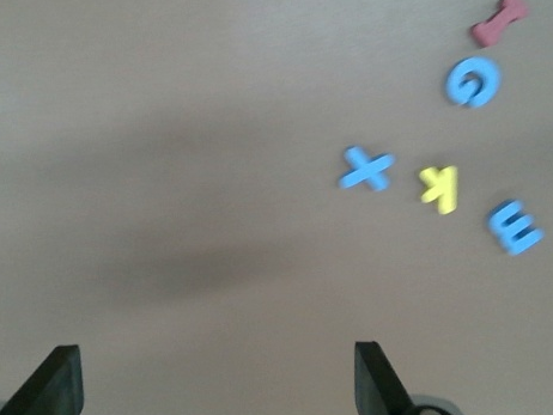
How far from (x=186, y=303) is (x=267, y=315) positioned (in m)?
0.06

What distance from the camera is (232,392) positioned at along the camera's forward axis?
387 mm

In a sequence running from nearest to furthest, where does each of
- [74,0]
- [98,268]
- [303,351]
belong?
[74,0]
[98,268]
[303,351]

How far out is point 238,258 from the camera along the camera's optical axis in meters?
0.35

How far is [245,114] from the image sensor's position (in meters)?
0.32

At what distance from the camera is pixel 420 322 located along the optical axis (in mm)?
371

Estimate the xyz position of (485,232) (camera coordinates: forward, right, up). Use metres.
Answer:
(0.350, 0.153, -0.018)

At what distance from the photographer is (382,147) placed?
12.99 inches

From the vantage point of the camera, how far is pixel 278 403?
39.1 centimetres

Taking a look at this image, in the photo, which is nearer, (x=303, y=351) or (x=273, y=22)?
(x=273, y=22)

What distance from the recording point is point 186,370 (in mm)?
381

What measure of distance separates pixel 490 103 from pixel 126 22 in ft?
0.83

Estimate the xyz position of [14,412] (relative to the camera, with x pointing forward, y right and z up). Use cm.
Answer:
(11.3, -6.5, -5.1)

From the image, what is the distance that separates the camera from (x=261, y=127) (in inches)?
12.74

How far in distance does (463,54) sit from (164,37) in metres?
0.20

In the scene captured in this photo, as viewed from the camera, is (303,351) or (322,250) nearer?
(322,250)

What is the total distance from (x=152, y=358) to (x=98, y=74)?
0.740 ft

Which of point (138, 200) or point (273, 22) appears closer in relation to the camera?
point (273, 22)

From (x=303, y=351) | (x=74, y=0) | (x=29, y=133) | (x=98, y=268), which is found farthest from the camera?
(x=303, y=351)

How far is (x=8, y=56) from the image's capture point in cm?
30.4

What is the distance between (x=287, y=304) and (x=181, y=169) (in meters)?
0.13

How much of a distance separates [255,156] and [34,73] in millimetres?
165

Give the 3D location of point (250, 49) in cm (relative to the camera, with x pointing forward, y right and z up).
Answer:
(30.8, -1.8, 10.7)
